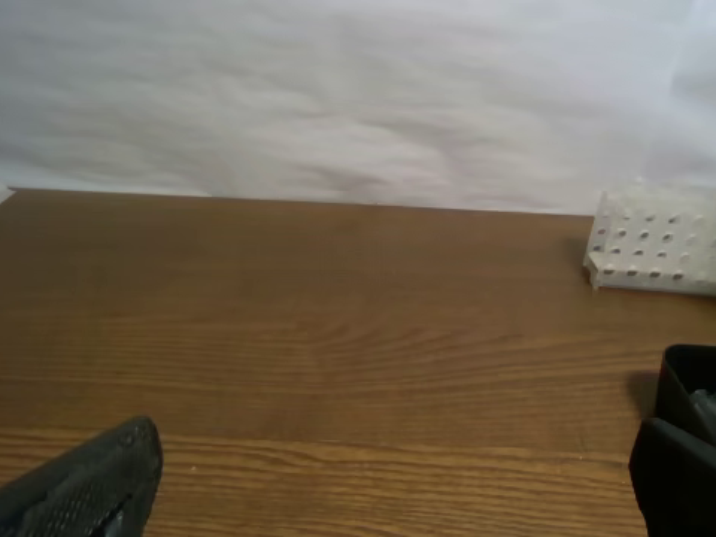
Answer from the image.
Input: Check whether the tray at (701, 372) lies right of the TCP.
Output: Yes
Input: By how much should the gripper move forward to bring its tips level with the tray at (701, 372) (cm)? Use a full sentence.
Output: Along the gripper's pointing direction, the tray at (701, 372) lies ahead of the fingertips by 20.3 centimeters.
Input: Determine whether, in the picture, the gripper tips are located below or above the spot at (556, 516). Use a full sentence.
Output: The gripper tips appear above the spot at (556, 516) in the picture.
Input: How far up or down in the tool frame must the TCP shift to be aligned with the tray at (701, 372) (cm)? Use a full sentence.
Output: The TCP, moving up or down in the gripper frame to center on the tray at (701, 372), needs to go 13.8 centimeters down.
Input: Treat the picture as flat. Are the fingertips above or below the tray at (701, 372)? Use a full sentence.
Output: In the picture, the fingertips are below the tray at (701, 372).
